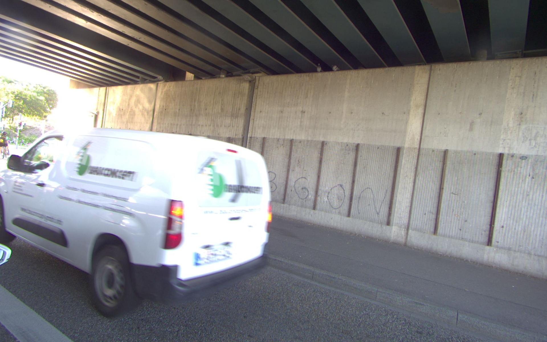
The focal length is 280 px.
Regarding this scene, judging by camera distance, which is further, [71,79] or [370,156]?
[71,79]

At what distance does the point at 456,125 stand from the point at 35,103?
72.1 metres

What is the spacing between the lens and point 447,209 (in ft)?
22.0

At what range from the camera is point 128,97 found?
1384 centimetres

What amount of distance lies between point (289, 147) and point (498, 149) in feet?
17.4

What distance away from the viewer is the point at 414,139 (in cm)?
718

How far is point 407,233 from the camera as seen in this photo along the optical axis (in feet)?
23.4

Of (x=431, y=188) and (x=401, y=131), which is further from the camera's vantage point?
(x=401, y=131)

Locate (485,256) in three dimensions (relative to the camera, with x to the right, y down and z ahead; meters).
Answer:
(4.70, 1.67, 6.28)

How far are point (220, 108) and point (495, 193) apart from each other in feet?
28.6

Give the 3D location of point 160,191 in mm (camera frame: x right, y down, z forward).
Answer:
(-1007, 111, 2480)

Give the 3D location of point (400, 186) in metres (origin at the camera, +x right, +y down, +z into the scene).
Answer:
(3.26, 0.19, 7.28)

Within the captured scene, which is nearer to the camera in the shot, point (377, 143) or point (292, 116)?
point (377, 143)

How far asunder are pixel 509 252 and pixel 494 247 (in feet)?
0.86

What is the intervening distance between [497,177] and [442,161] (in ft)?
3.70

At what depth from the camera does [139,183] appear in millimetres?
2659

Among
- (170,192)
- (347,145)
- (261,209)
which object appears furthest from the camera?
(347,145)

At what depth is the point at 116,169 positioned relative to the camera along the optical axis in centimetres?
286

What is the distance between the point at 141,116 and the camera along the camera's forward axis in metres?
13.2

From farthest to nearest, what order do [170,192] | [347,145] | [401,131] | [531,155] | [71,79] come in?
1. [71,79]
2. [347,145]
3. [401,131]
4. [531,155]
5. [170,192]

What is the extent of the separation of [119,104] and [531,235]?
16.4m

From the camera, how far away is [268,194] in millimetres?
3553

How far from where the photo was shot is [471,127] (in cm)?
656
